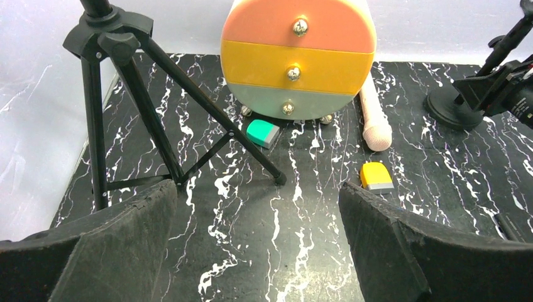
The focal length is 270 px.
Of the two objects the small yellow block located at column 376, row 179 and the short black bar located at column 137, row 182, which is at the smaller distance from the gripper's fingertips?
the short black bar
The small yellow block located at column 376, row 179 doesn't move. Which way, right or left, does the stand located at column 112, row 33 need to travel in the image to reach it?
right
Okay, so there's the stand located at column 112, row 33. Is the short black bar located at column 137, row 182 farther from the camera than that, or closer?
farther
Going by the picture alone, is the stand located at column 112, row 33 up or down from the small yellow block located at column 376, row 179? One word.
up
